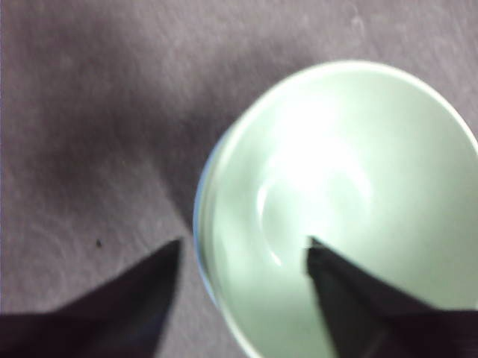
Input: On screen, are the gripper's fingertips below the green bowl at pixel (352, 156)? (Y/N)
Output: Y
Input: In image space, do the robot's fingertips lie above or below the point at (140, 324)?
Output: above
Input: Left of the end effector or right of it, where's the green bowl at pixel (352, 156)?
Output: right
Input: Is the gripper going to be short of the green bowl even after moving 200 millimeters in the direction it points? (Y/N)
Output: N
